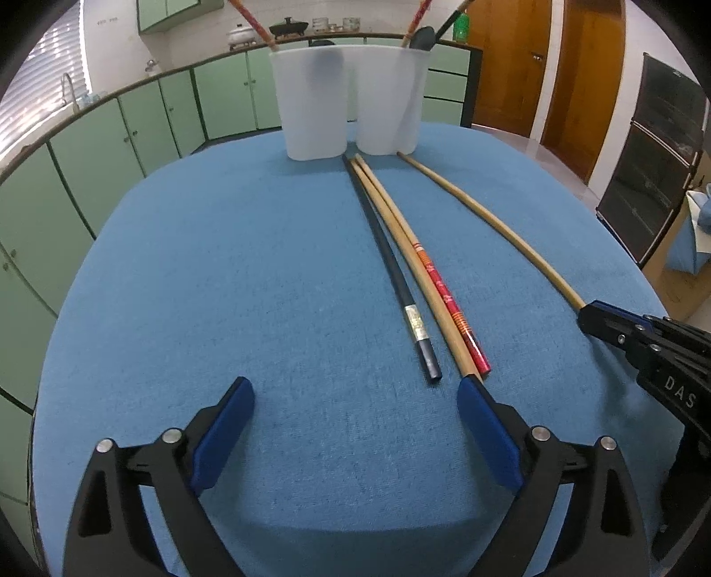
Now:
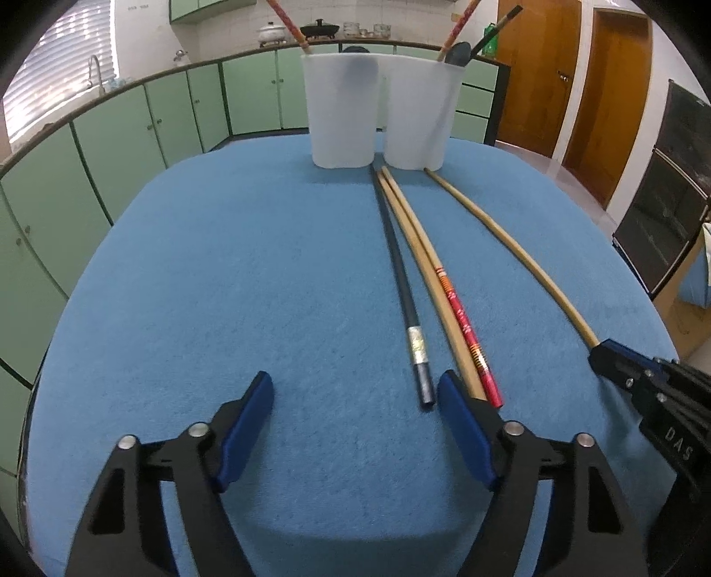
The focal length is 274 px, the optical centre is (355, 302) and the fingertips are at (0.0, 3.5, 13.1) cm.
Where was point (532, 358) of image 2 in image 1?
[518, 323]
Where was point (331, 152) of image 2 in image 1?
[305, 145]
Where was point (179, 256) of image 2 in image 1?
[164, 258]
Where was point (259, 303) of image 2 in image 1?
[244, 294]
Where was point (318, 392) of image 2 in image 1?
[306, 371]
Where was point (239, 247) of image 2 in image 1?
[222, 243]
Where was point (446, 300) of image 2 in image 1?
[426, 273]
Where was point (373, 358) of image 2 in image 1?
[358, 334]
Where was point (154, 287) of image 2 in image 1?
[143, 289]
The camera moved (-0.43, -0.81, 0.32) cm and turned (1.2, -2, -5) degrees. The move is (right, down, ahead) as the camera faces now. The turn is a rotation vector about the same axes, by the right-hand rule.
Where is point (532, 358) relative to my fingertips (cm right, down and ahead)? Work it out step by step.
Match in image 1: (518, 323)
Lens distortion: too large to triangulate
Estimated depth ≈ 12.7 cm
Right of the camera ≈ 9.8 cm
Down from the camera ≈ 3.1 cm
Offset = (right, down, depth) - fingertips = (9.8, 3.1, 12.7) - (0.0, 3.5, 13.1) = (9.8, -0.4, -0.4) cm
Is that point where the fingertips would close? no
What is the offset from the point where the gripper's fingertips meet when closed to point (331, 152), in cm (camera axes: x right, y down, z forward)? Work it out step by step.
Match in image 1: (305, 145)
Lens distortion: too large to triangulate
Estimated depth ≈ 23.7 cm
Right of the camera ≈ -2.4 cm
Down from the camera ≈ -14.6 cm
Offset = (right, down, depth) - fingertips = (-2.4, -14.6, 23.7) - (0.0, 3.5, 13.1) = (-2.4, -18.1, 10.6) cm
Is that point where the fingertips would close? no
